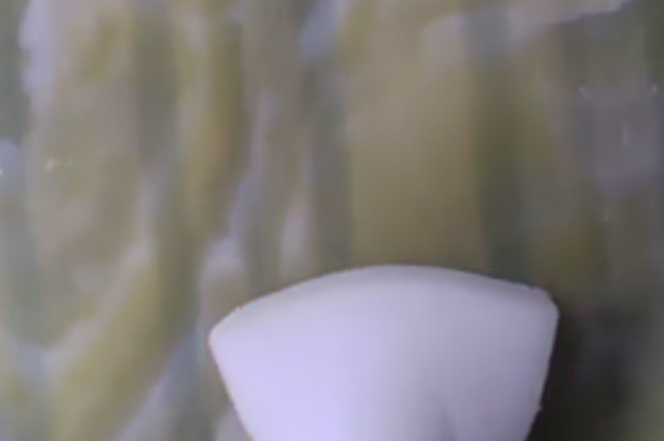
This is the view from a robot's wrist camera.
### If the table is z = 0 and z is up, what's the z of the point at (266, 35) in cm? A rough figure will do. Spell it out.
zero centimetres

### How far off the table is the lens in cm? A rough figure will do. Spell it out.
twenty-seven centimetres

